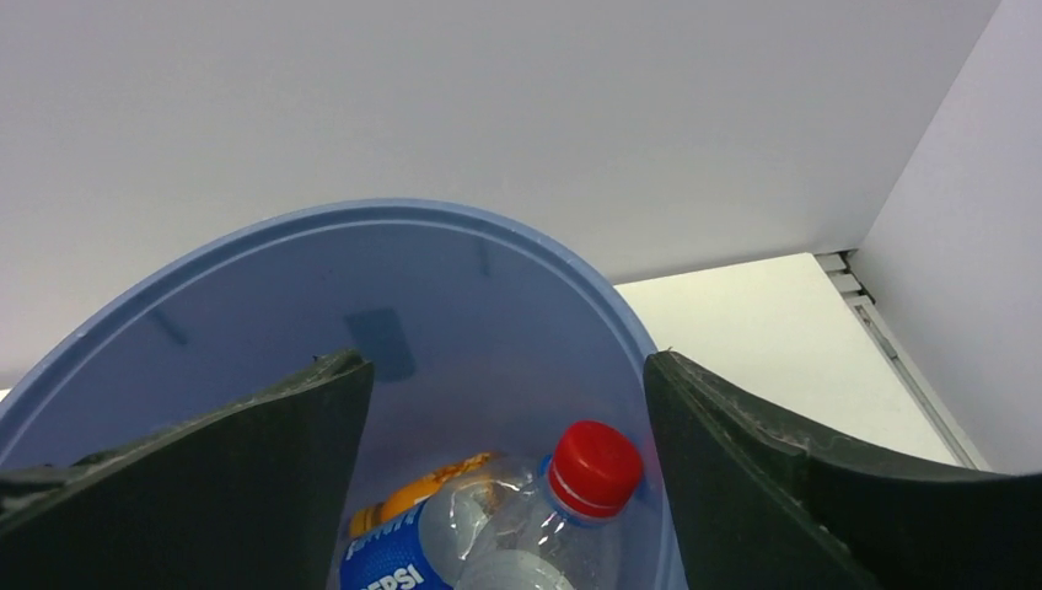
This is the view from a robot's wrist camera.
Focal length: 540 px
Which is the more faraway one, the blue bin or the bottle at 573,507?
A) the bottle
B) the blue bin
B
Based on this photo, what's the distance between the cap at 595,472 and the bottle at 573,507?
18mm.
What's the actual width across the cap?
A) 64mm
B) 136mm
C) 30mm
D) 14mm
C
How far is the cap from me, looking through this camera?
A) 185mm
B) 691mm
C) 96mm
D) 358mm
A
